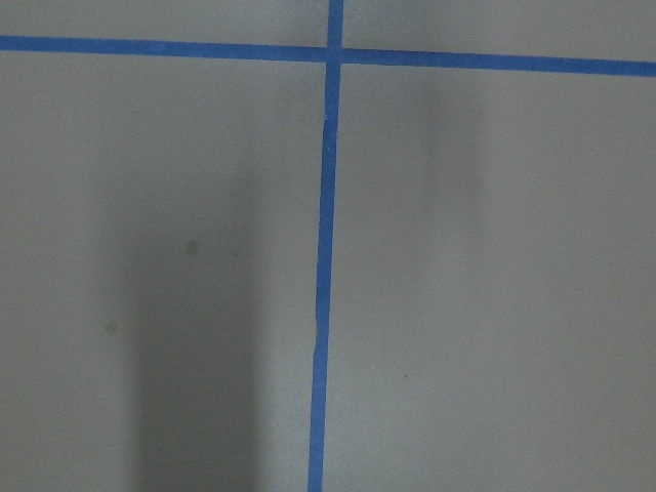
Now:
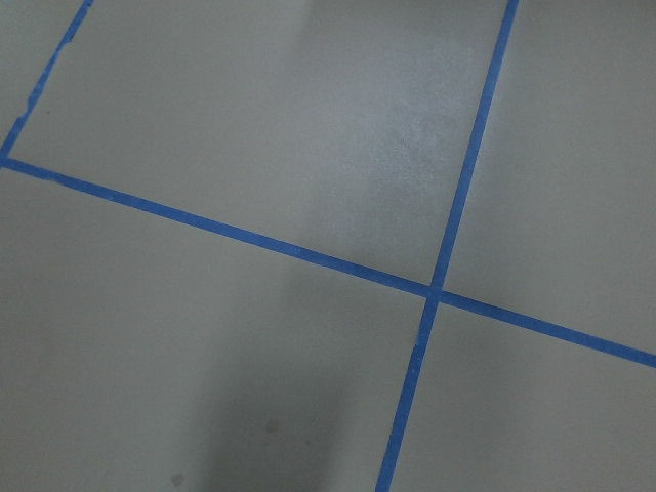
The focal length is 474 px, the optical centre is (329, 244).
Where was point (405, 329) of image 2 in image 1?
[310, 105]
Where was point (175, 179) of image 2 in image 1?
out of view
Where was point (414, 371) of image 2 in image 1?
[330, 149]
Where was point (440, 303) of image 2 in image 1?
[343, 65]
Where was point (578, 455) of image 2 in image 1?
[521, 190]
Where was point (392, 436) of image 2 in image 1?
[321, 223]
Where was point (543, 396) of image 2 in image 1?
[476, 138]
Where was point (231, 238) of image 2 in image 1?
[78, 53]
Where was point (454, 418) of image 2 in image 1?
[384, 187]
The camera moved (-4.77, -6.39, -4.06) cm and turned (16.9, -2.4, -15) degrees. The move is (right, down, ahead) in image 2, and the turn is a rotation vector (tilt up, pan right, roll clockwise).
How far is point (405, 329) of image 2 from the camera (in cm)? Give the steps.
Match in image 1: (310, 105)
Lens distortion: small
Without the rotation = (310, 105) rotated by (-16.9, 2.4, 15) degrees = (347, 249)
Parallax in y = 249 − 329 = -80 px
Pixels from centre = 249 − 244 = 5 px
Depth = (focal length × move down − pixels from centre × move ahead) / parallax = (474 × (-6.39) − 5 × (-4.06)) / (-80) = (-3028.86 − (-20.3)) / (-80) = -3008.56 / (-80) = 37.6 cm
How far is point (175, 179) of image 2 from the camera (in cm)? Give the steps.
Match in image 1: out of view, so can't triangulate
Estimated depth ≈ 41.5 cm
